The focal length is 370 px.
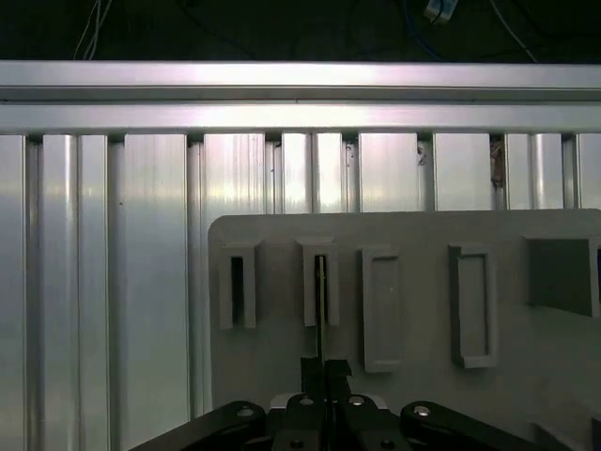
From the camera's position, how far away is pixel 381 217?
0.185 meters

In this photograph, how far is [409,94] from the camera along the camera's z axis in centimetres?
19.7

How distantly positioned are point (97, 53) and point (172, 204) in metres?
1.063

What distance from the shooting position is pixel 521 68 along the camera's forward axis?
0.651 ft

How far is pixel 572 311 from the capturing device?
160 mm

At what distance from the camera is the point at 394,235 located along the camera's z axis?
185 mm

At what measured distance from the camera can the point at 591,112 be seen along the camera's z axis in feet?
0.658

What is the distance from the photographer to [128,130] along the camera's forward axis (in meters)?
0.188

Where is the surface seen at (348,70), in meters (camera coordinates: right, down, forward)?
(0.026, -0.083, 0.193)

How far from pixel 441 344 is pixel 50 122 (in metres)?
0.225

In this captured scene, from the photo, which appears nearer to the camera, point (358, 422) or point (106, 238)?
point (358, 422)

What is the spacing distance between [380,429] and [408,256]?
0.343ft

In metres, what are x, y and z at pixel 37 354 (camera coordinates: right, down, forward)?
(-0.130, 0.061, 0.183)

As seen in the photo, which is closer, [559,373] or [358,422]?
[358,422]

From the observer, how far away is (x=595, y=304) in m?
0.150

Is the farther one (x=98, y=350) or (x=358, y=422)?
(x=98, y=350)

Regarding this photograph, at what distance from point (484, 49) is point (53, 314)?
1238 millimetres

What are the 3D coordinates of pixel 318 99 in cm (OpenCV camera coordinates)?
(1.1, -7.0, 19.7)

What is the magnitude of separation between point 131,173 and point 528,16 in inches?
51.57

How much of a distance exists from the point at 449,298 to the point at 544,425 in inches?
3.13

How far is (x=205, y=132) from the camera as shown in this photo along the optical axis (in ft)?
0.626
